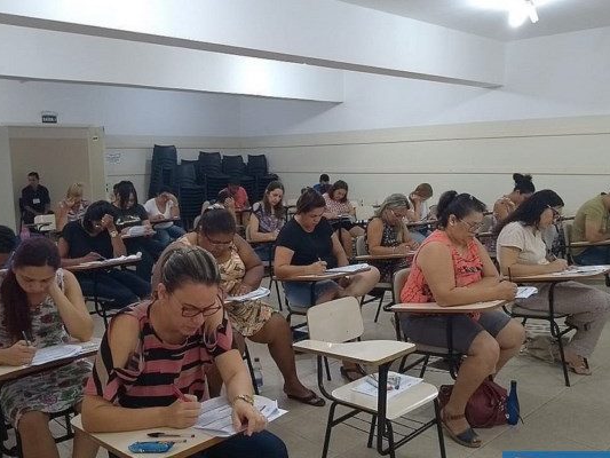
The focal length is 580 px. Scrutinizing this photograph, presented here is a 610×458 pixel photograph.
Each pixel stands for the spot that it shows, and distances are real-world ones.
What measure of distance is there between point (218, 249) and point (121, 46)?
4.65 m

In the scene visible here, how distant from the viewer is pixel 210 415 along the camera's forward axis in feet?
5.51

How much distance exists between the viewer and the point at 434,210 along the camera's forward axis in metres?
7.81

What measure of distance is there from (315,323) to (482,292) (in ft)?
2.88

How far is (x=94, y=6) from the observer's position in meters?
4.33

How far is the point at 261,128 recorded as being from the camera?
477 inches

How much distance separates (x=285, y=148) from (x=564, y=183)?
5.67 metres

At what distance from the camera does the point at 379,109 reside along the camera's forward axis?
9.82 metres

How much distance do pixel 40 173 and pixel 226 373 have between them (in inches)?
372

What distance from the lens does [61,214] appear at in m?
6.84

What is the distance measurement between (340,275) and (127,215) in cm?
343

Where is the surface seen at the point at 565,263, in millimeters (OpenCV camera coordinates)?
(1661, 222, 3659)

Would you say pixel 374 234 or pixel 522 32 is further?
pixel 522 32

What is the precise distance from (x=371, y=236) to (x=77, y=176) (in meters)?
7.11

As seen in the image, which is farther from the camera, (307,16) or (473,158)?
(473,158)

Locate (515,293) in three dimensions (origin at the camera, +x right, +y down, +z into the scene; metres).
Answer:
(1.11, 0.34, 3.04)

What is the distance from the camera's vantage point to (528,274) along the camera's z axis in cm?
355

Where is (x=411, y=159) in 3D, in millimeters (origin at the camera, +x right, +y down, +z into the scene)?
(1721, -1119, 9351)

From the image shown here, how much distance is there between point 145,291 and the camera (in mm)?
4713

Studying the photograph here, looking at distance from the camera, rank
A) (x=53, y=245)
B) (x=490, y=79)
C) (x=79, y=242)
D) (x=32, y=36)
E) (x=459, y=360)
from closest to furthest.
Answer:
1. (x=53, y=245)
2. (x=459, y=360)
3. (x=79, y=242)
4. (x=32, y=36)
5. (x=490, y=79)

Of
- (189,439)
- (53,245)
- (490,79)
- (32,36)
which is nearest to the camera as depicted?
(189,439)

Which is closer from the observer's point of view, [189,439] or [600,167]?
[189,439]

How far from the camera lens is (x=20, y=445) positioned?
2233mm
